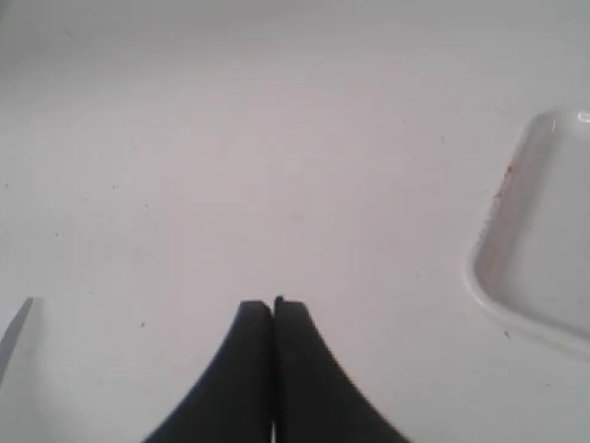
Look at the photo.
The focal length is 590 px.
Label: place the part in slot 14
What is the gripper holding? Nothing
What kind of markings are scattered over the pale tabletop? Small dark specks
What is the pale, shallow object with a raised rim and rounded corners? A tray
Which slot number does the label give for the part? Slot 14
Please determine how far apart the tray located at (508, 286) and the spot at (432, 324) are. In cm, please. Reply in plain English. Roughly 4.8 cm in a straight line.
